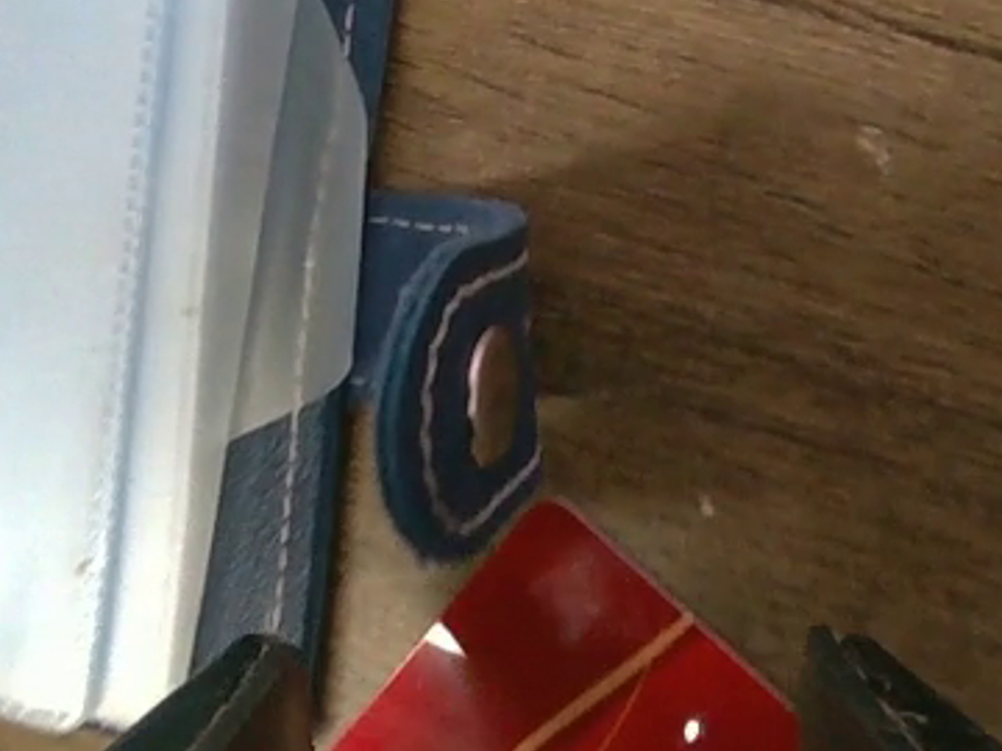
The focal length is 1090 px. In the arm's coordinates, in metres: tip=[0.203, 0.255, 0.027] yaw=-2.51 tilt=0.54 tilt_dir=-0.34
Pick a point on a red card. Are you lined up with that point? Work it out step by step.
Red card: at (569, 744)
Going straight down, the gripper lands at: (594, 657)
Offset right in the picture ~ -0.003 m
Offset up in the picture ~ -0.009 m
Picture right, in the arm's axes = (cos(yaw), sin(yaw)) = (cos(-2.51), sin(-2.51)) = (-0.807, -0.590)
Picture up, in the arm's axes = (-sin(yaw), cos(yaw)) = (0.590, -0.807)
Move = offset right * picture right + offset up * picture up = -0.003 * (-0.807, -0.590) + (-0.009) * (0.590, -0.807) = (-0.003, 0.009) m
Goal = tip + move = (0.203, 0.255) + (-0.003, 0.009) = (0.200, 0.264) m
Length of the move = sqrt((-0.003)**2 + 0.009**2) = 0.009 m
Lined up (within 0.02 m)? 0.009 < 0.02, so yes
